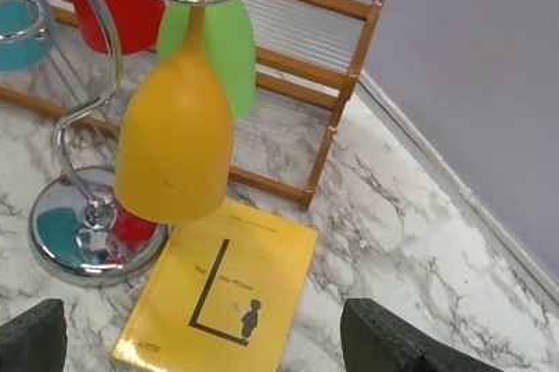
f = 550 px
Locate the yellow book with one point.
222,303
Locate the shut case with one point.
I don't see a shut case.
